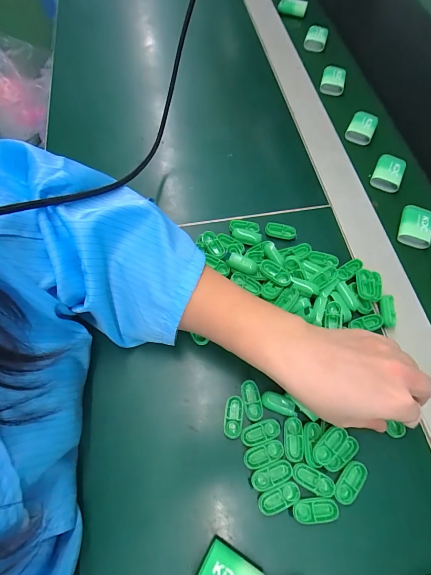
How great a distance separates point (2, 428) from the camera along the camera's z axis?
0.635 feet

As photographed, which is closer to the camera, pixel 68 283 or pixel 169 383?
pixel 68 283

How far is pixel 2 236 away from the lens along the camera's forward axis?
8.12 inches

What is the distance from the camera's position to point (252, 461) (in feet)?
0.851

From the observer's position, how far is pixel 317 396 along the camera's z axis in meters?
0.225

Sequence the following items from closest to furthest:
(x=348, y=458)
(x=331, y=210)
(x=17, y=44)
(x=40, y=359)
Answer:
1. (x=40, y=359)
2. (x=348, y=458)
3. (x=331, y=210)
4. (x=17, y=44)

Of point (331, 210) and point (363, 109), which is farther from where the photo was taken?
point (363, 109)

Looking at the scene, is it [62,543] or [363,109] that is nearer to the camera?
[62,543]

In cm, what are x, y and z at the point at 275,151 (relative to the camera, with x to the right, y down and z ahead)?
(7.8, -17.7, 40.6)

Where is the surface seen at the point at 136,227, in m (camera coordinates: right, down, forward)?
(-0.065, -0.050, 0.258)

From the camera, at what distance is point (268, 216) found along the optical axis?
14.86 inches

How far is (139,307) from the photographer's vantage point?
26.4 cm

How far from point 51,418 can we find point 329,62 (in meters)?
0.624

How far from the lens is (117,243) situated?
258 millimetres

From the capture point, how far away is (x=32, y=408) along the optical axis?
8.22 inches

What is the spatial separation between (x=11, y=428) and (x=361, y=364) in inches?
9.39

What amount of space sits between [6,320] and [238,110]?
430mm

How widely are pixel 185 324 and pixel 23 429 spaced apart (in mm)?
131

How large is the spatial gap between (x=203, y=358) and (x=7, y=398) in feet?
0.544

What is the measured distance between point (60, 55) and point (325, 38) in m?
0.900

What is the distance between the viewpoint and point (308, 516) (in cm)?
24.3

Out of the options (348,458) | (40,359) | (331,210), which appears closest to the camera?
(40,359)

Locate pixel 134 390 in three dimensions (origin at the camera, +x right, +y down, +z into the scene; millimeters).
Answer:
(-80, 102, 307)
